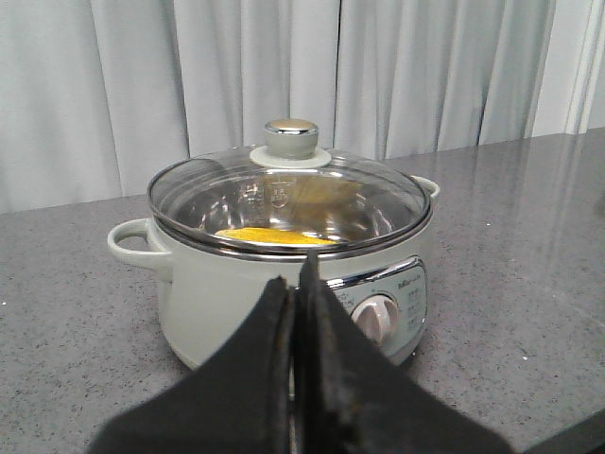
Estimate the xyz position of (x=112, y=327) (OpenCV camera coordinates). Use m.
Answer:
(-0.187, 0.119, 0.456)

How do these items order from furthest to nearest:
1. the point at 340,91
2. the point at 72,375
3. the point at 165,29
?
the point at 340,91 > the point at 165,29 > the point at 72,375

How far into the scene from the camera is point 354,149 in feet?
3.159

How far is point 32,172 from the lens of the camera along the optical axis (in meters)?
0.721

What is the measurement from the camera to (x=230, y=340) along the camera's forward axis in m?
0.087

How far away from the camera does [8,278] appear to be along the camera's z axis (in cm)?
54.3

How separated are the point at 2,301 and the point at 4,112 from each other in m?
0.316

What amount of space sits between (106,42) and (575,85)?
1.060 meters

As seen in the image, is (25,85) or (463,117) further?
(463,117)

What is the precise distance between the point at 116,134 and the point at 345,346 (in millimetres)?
745

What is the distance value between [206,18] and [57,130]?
11.37 inches

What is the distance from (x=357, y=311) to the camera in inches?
12.34

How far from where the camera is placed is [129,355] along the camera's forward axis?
0.419 m

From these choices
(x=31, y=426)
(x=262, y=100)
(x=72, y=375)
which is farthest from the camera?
(x=262, y=100)

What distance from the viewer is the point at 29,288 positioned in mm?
525

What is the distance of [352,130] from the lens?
941 mm

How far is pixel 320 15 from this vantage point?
0.826 meters

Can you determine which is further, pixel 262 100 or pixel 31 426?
pixel 262 100

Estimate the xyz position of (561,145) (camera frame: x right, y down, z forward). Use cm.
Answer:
(60.3, -14.2, 109.1)

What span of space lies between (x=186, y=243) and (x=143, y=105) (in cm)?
49.5

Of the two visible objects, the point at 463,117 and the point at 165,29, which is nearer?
the point at 165,29

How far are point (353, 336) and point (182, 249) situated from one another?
0.848ft

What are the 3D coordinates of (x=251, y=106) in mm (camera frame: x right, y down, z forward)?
(-92, -179, 832)
